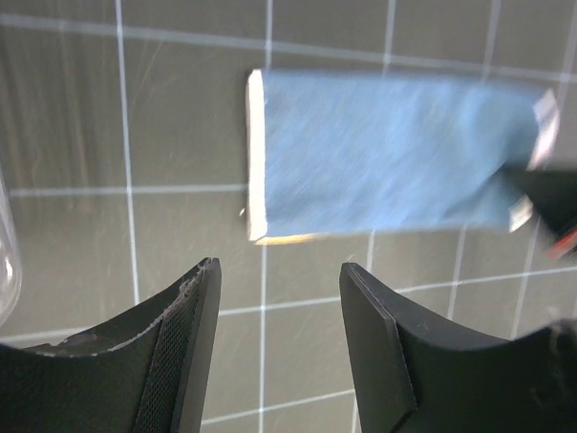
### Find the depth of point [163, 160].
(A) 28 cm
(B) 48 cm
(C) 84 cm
(A) 28 cm

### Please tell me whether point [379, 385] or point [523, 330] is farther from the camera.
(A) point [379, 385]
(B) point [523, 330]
(B) point [523, 330]

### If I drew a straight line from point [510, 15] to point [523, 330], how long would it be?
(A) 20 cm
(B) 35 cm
(B) 35 cm

